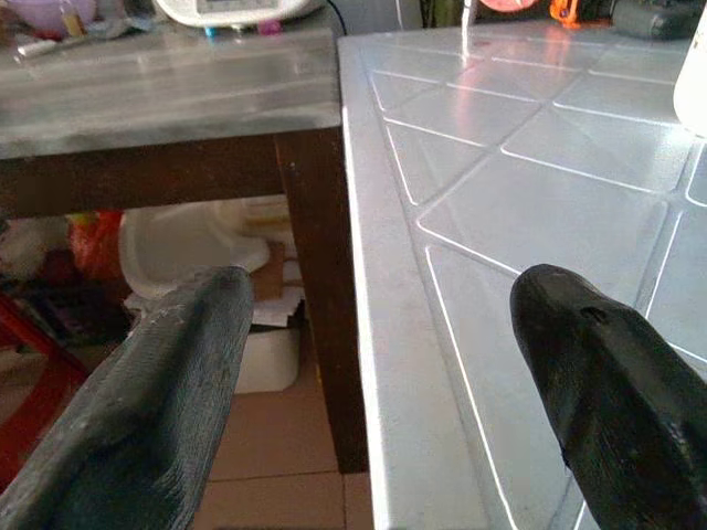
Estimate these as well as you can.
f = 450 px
**Depth of the surface at (652, 73) from the viewer in centimeters? No need to be exact. Answer in a sentence.**
The camera is separated from the surface at (652, 73) by 40 cm.

**Depth estimate for the surface at (17, 275), please. Use centimeters. No need to be exact. Answer in a sentence.**
Measured from the camera, the surface at (17, 275) is 100 cm away.

**I'd like the distance from the camera to the surface at (581, 43). Use centimeters. No need to be exact. Answer in a sentence.**
The distance between the lens and the surface at (581, 43) is 51 cm.

**How do the surface at (151, 330) and the surface at (409, 495) compare, which is closer to the camera? Answer in a sentence.**
Of the surface at (151, 330) and the surface at (409, 495), the shallower in depth is the surface at (151, 330).

**From where this photo was taken, how far away is the surface at (214, 345) in centimeters? No need to be exact. Answer in a sentence.**
The depth of the surface at (214, 345) is 8 cm.

**Depth estimate for the surface at (537, 363), please. Use centimeters. No need to be exact. Answer in a sentence.**
The surface at (537, 363) lies at roughly 9 cm from the camera.

